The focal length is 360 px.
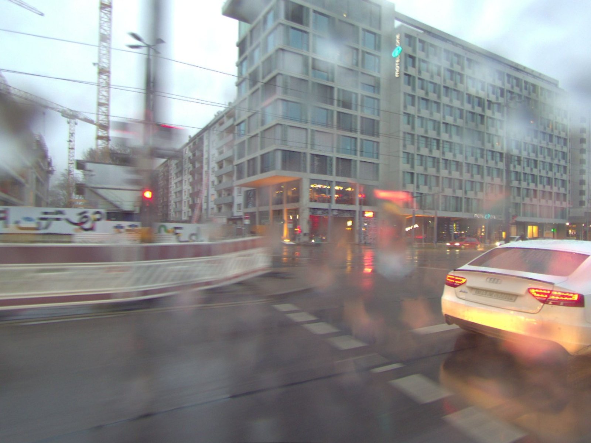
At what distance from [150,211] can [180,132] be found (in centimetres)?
154

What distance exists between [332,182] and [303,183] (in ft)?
15.9

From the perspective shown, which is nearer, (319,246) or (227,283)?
(227,283)

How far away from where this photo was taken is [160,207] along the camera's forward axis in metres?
6.60

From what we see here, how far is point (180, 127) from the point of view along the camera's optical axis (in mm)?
6760

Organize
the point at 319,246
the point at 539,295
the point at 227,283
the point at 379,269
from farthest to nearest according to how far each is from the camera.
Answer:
the point at 319,246
the point at 379,269
the point at 227,283
the point at 539,295

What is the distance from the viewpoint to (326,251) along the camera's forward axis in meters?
42.5

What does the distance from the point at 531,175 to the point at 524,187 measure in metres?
3.31

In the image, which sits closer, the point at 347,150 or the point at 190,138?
the point at 190,138

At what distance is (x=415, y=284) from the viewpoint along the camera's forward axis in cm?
467

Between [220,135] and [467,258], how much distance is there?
5094 millimetres

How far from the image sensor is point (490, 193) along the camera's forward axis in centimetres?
6639

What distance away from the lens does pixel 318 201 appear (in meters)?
48.8

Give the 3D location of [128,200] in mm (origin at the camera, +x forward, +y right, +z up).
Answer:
(6164, -2888, 354)

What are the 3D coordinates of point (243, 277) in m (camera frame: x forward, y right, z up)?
(8.62, -1.24, -1.29)

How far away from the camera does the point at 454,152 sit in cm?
6090

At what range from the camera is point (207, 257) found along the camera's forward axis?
7.37 metres

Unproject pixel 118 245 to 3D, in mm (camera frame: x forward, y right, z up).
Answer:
(5919, -2943, -389)

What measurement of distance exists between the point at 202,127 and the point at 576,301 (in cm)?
612

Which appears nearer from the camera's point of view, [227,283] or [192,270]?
[192,270]

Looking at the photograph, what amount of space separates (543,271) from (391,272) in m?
7.23

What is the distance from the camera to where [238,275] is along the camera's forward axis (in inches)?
309

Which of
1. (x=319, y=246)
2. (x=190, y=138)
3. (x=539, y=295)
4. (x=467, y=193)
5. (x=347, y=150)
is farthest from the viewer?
(x=467, y=193)
